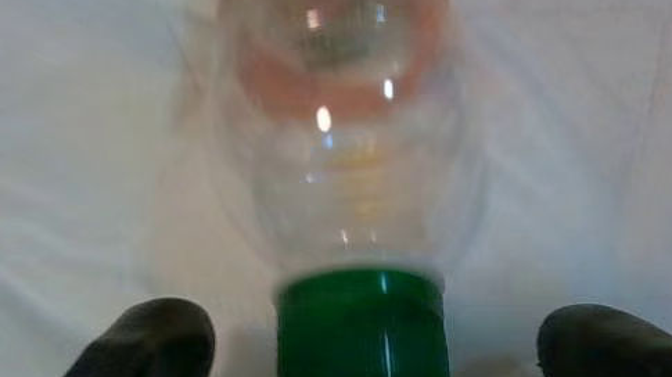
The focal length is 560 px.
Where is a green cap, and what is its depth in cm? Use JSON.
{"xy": [365, 344], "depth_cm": 9.5}
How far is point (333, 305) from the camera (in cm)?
9.8
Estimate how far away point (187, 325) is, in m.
0.09
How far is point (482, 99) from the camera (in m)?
0.15
